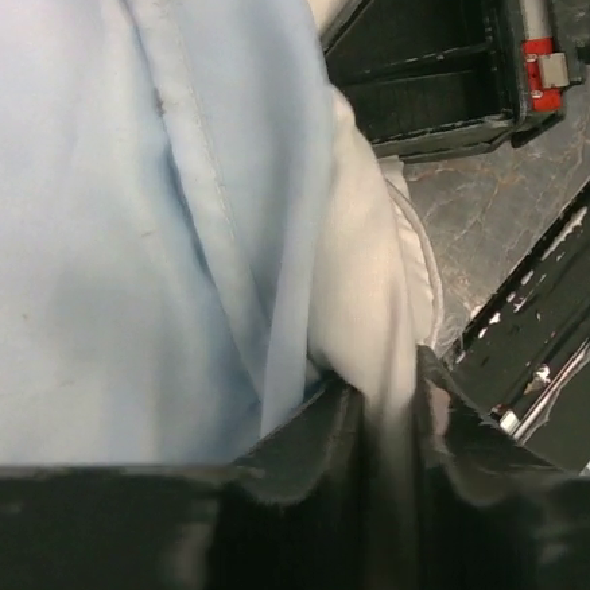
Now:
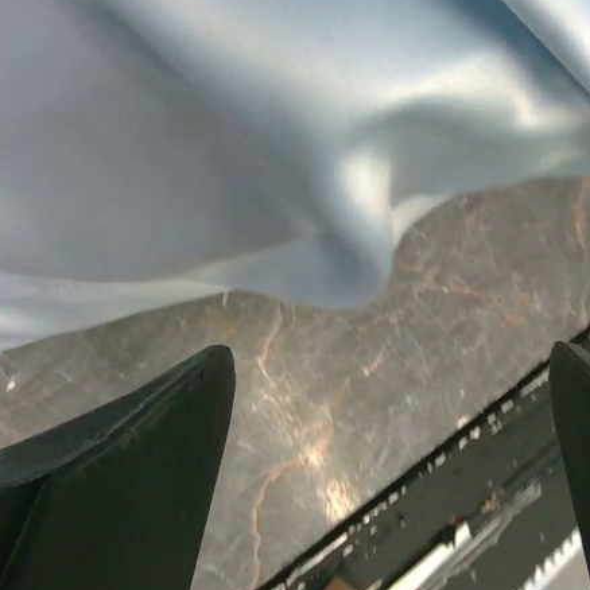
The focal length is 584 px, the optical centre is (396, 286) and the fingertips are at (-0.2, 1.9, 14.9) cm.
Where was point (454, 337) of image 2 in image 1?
[439, 225]
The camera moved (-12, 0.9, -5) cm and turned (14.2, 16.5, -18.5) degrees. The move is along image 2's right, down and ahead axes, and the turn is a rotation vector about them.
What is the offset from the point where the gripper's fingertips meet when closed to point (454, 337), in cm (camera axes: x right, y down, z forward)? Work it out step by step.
Same point in image 1: (439, 225)
Lens distortion: small
Without the rotation = (439, 225) rotated by (-14.2, -16.5, 18.5) degrees = (265, 359)
Parallax in x = 265 - 454 = -189 px
Pixels from centre = 265 - 396 = -131 px
Depth = (focal length * move right - pixels from centre * move ahead) / parallax = (584 * (-12) - (-131) * (-5)) / (-189) = (-7008 - 655) / (-189) = -7663 / (-189) = 40.5 cm
Right of the camera = (x - centre x) * depth / focal length = (454 - 396) * 40.5 / 584 = 4.0 cm
Down from the camera = (y - centre y) * depth / focal length = (337 - 286) * 40.5 / 584 = 3.5 cm
Offset = (right, down, depth) - fingertips = (4.0, 3.5, 40.5) - (-0.2, 1.9, 14.9) = (4.2, 1.6, 25.6) cm
Between the fingers? no
